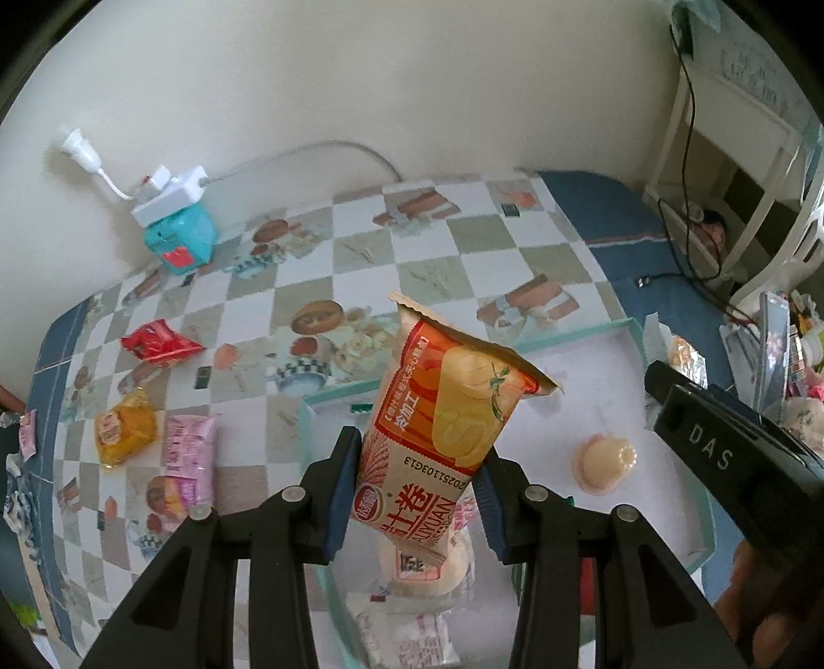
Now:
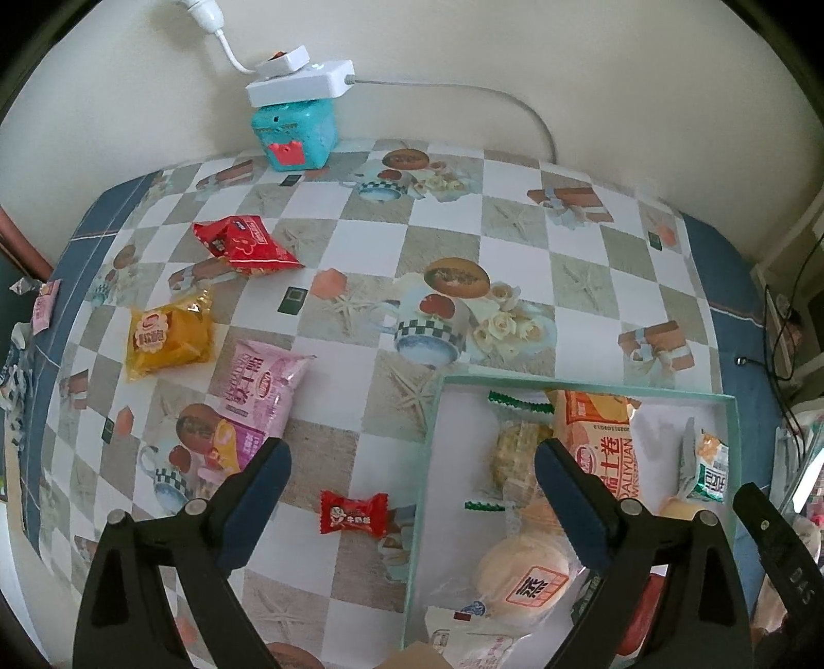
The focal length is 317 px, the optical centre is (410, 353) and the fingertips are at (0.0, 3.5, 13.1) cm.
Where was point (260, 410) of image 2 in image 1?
[188, 462]
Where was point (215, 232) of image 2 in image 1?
[135, 341]
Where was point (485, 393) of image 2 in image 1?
[345, 407]
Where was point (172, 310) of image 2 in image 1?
[120, 408]
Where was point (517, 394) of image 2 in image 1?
[370, 399]
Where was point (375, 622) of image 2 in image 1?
[323, 625]
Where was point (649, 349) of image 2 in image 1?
[516, 311]
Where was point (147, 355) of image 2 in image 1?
[112, 449]
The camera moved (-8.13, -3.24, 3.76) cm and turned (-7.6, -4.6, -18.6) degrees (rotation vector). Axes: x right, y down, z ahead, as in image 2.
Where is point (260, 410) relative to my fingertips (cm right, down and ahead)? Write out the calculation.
Same point in image 1: (188, 462)
Lens distortion: too large to triangulate
Depth ≈ 17.6 cm
Right of the camera ≈ -9.2 cm
Down from the camera ≈ 3.4 cm
From the fingertips = (right, down, depth) − fingertips = (-9.2, 3.4, 17.6) − (0.0, 3.5, 13.1) = (-9.2, -0.1, 4.5) cm
Would the fingertips close on that exact spot? no
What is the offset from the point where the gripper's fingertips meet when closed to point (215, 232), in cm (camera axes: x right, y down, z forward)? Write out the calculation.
Same point in image 1: (135, 341)
Lens distortion: too large to triangulate
Depth ≈ 20.5 cm
Right of the camera ≈ -15.6 cm
Down from the camera ≈ -9.7 cm
From the fingertips = (right, down, depth) − fingertips = (-15.6, -9.7, 20.5) − (0.0, 3.5, 13.1) = (-15.6, -13.2, 7.4) cm
Would the fingertips close on that exact spot? no
